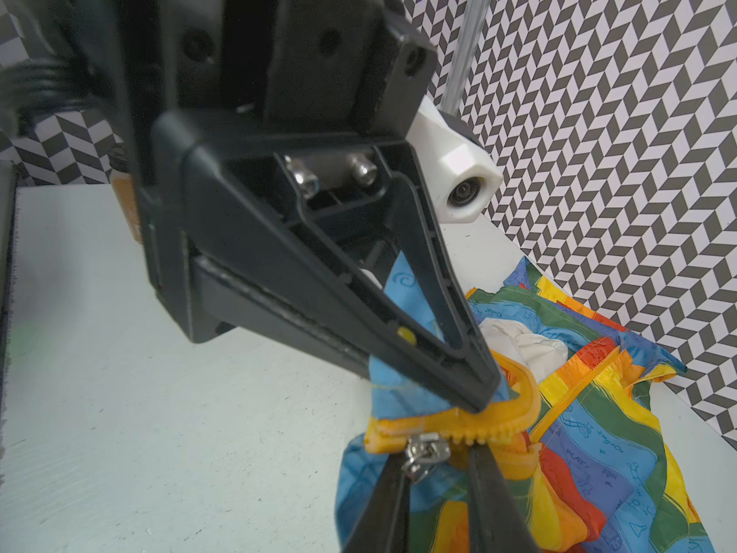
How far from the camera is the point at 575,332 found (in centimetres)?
39.2

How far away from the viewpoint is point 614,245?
477mm

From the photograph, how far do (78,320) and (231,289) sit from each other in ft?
1.45

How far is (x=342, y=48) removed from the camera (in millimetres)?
81

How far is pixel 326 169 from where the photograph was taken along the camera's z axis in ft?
0.28

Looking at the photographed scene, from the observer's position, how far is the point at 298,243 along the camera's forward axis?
6.8 centimetres

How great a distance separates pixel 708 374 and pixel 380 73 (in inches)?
25.20

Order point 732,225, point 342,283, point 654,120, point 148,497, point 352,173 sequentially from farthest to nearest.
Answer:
point 654,120
point 732,225
point 148,497
point 352,173
point 342,283

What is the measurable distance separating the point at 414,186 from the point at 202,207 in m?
0.07

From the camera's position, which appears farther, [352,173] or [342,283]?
[352,173]

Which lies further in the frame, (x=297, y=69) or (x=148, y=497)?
(x=148, y=497)

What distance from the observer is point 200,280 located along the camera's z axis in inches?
3.42

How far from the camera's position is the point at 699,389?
1.309 ft

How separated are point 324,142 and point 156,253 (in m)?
0.05

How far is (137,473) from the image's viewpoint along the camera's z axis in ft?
0.98

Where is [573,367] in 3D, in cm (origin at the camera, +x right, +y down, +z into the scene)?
(26.5, 11.1, 35.2)

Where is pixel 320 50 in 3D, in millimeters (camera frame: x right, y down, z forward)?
(-10, -50, 78)

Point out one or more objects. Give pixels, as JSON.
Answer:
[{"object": "orange zipper strip", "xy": [485, 426]}, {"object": "silver zipper slider", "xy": [425, 450]}]
